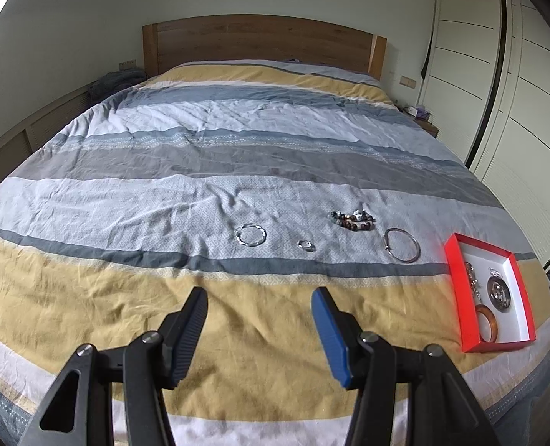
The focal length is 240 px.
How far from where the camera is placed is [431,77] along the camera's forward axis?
142.6 cm

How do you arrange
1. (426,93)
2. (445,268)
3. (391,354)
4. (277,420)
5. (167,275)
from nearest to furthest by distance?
(391,354) < (277,420) < (167,275) < (445,268) < (426,93)

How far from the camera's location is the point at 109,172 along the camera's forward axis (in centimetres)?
40.9

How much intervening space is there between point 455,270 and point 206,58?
6.118 feet

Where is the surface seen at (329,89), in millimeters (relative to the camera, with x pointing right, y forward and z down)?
(327, 1200, -779)

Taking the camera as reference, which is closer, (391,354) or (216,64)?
(391,354)

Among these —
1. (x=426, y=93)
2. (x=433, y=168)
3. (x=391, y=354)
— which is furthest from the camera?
(x=426, y=93)

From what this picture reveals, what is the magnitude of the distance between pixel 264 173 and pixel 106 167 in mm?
359

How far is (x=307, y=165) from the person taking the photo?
0.483 meters

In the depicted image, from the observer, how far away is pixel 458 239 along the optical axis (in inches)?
13.04

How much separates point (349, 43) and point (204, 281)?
1.913m

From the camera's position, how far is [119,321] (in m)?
0.204

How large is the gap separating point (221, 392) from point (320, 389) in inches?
3.71

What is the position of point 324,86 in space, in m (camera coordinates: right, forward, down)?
(0.304, 1.209, -0.811)

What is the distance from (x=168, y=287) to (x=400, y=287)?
30.0 cm

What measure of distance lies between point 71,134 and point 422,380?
98.6cm

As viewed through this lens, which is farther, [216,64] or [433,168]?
[216,64]

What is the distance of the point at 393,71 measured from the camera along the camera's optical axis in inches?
60.03

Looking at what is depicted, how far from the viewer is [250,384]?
18.2cm

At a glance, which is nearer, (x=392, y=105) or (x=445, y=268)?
(x=445, y=268)

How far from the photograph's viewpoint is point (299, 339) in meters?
0.220

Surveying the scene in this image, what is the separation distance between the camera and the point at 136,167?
1.404ft

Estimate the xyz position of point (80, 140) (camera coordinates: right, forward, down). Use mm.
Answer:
(-611, 524, -270)
